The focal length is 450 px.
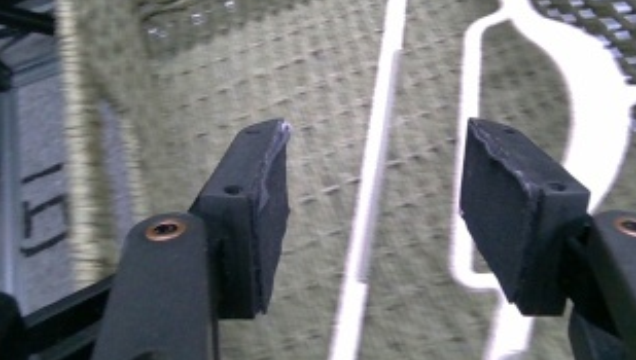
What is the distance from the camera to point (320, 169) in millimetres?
263

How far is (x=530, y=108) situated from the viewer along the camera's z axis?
0.848 feet

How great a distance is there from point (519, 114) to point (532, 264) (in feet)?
0.668

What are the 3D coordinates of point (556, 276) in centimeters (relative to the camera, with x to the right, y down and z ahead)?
(4.4, 1.8, 8.0)

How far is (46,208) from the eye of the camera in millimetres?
1087

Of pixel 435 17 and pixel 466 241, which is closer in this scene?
pixel 466 241

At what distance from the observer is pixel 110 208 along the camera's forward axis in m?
0.156

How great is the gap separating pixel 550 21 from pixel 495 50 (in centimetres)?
3.9

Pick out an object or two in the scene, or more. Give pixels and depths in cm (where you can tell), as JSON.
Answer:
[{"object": "basket wall", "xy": [81, 64], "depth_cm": 17.6}, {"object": "hanger", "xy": [591, 105]}]

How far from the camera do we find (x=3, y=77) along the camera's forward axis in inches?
49.55

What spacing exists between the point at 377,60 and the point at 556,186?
230 millimetres

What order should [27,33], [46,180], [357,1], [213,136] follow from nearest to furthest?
1. [213,136]
2. [357,1]
3. [46,180]
4. [27,33]

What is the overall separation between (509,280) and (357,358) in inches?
5.87

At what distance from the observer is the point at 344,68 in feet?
0.962

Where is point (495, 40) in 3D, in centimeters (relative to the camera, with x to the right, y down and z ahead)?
(11.7, -9.3, 28.4)

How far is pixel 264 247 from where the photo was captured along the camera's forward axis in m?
0.087

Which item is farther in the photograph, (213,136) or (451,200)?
(213,136)

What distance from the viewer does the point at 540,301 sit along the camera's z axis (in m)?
0.082
